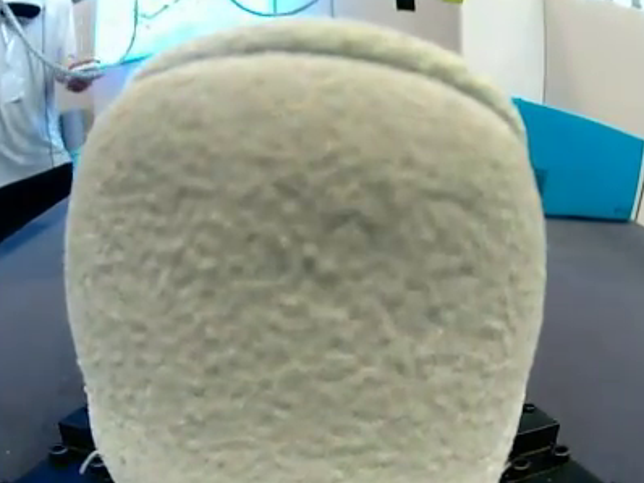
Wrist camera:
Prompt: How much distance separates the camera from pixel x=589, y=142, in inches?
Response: About 13.2 in.

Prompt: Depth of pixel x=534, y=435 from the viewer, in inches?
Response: About 2.3 in.

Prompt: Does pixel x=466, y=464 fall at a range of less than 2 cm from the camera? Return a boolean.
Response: False

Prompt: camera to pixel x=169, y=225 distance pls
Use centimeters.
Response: About 3.7 cm.

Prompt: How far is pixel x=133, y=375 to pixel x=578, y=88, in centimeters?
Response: About 239.5 cm.

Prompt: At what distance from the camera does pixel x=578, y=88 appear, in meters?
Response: About 1.506 m.

